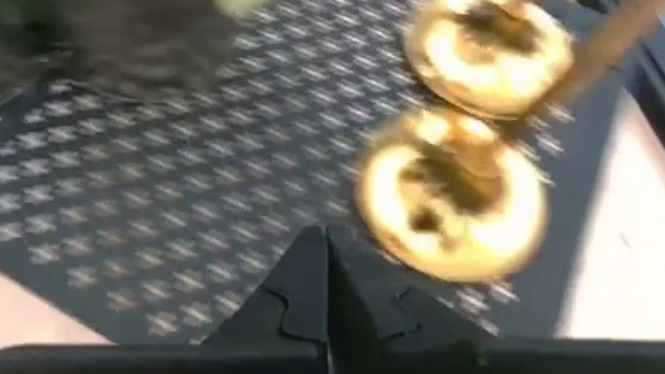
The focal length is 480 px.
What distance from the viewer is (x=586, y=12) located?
225mm

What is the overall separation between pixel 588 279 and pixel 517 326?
190mm

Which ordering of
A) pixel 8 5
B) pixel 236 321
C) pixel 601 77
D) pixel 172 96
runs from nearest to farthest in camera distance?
pixel 236 321
pixel 8 5
pixel 172 96
pixel 601 77

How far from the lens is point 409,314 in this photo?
68mm

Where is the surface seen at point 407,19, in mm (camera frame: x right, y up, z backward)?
(33, 75, -214)

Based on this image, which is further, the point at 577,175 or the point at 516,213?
the point at 577,175

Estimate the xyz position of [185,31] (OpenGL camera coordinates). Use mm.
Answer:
(-49, 51, -150)

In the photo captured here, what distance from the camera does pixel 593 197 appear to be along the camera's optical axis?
192 millimetres

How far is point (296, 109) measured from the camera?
0.189 m

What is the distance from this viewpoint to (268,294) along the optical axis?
71mm

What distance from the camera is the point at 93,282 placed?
0.504 feet

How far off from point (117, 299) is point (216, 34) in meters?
0.097

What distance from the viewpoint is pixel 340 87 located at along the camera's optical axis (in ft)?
0.642

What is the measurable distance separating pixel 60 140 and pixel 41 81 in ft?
0.094

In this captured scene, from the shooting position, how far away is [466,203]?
16.7 cm

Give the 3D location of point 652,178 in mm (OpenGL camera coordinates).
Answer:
(226, 7, -363)

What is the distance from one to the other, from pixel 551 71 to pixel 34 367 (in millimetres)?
209

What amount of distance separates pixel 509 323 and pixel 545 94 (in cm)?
8.8

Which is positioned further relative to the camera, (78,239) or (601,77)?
(601,77)

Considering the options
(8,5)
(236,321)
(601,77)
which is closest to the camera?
(236,321)

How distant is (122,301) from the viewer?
15.3 centimetres

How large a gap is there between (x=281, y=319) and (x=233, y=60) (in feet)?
0.493

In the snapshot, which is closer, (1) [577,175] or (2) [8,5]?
(2) [8,5]
